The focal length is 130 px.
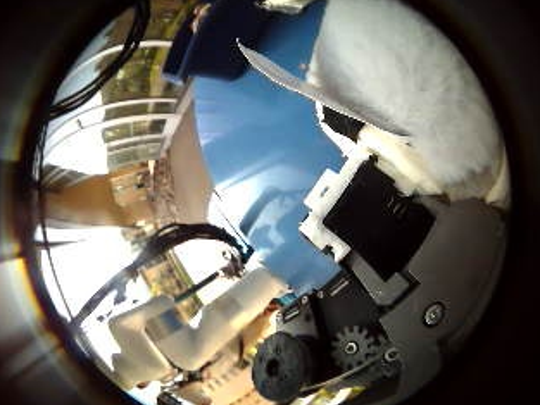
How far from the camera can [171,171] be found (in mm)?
3362

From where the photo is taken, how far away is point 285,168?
165mm

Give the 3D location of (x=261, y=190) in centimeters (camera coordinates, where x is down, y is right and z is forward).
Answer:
(-1.9, -1.4, 20.5)

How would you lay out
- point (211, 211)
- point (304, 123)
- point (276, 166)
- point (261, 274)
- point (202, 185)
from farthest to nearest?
point (202, 185), point (211, 211), point (261, 274), point (276, 166), point (304, 123)

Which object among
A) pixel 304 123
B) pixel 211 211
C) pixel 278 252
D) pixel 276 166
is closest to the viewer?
pixel 304 123

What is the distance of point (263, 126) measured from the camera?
6.50 inches

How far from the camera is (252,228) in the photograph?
25.0 cm

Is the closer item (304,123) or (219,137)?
(304,123)

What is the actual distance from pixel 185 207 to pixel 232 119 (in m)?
3.743

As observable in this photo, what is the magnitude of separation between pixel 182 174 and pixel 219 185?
323.5 centimetres

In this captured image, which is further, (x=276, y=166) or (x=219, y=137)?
(x=219, y=137)

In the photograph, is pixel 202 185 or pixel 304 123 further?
pixel 202 185

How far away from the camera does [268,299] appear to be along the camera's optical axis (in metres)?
0.273

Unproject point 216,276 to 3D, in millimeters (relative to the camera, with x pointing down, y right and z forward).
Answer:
(458, -327, 710)

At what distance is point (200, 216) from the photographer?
2.540 metres

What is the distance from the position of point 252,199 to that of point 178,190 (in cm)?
396.8

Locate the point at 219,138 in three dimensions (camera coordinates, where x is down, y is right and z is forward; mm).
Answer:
(-126, -99, 233)

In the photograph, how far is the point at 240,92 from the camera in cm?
16.8

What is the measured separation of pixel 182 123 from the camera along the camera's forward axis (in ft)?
7.001

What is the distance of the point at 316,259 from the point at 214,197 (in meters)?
0.354

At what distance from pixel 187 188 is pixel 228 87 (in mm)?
3099

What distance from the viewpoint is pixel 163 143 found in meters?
2.844

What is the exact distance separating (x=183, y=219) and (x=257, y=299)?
436.6 cm
